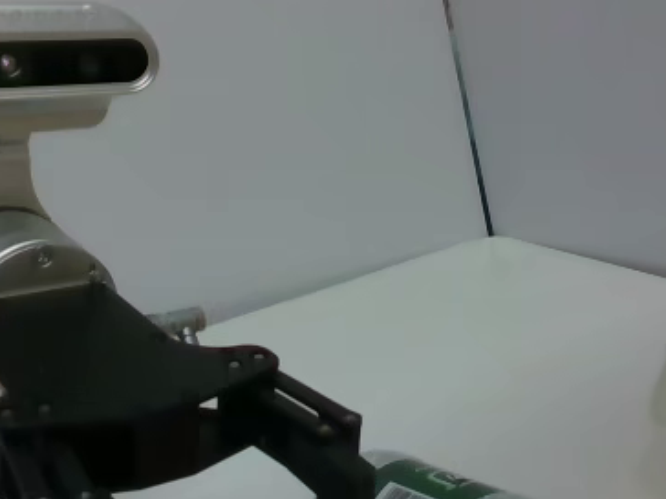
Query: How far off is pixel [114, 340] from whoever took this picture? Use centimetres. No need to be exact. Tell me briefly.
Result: That's 33 centimetres.
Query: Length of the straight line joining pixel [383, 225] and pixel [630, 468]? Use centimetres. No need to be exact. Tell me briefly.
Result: I get 45 centimetres.
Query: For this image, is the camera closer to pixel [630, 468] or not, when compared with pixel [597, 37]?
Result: yes
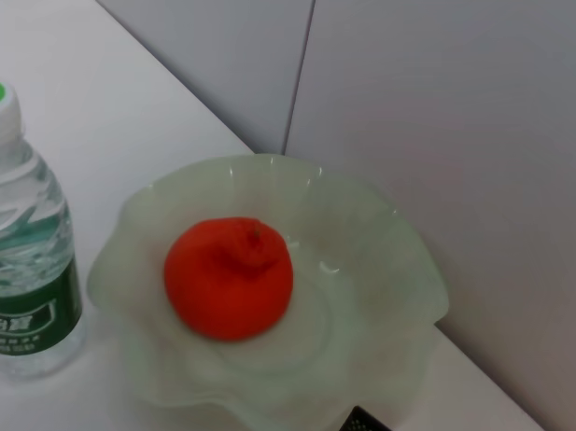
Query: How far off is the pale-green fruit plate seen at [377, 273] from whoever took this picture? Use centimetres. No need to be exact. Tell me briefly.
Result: That's 40 centimetres.
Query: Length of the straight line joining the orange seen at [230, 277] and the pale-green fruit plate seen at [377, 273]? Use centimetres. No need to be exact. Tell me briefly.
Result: I get 11 centimetres.
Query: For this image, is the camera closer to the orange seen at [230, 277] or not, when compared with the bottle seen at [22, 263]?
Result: no
